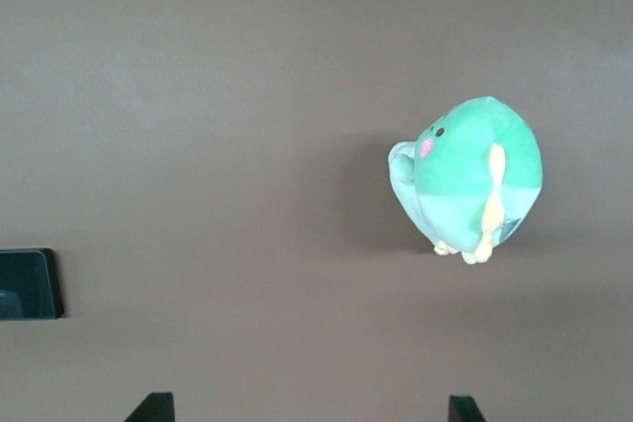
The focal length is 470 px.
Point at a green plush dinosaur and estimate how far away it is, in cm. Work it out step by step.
Location: (468, 180)
Opposite edges: (436, 121), (509, 234)
Size in pixels = √((509 − 436)² + (234 − 121)²) = 135 px
True size ≈ 10.8 cm
Distance from the camera = focal length × true size / size in pixels = 470 × 10.8 / 135 = 37.6 cm
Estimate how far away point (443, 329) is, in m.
0.562
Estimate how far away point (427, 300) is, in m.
0.555
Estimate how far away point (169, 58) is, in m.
0.502
